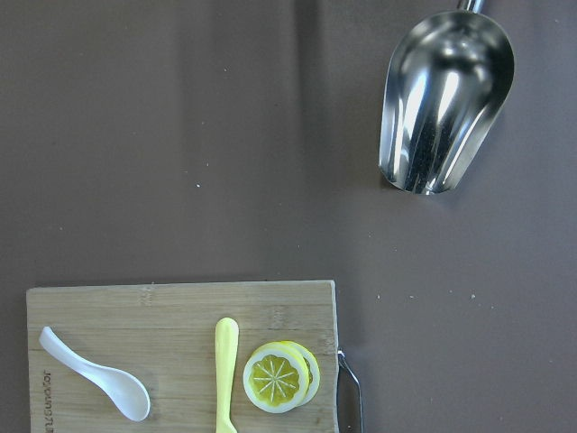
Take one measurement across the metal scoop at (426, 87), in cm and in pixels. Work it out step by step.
Physical size ≈ 9.5 cm
Endpoints: (389, 68), (493, 121)
Size in pixels = √((493 - 389)² + (121 - 68)²) = 117 px
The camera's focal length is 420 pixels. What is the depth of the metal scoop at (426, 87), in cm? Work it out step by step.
Depth = focal length · physical size / size in pixels = 420 · 9.5 / 117 = 34.1 cm
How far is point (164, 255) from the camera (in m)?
0.428
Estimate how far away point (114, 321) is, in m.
0.421
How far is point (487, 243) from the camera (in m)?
0.364
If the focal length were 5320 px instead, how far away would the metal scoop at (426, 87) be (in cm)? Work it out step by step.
Depth = focal length · physical size / size in pixels = 5320 · 9.5 / 117 = 432.0 cm
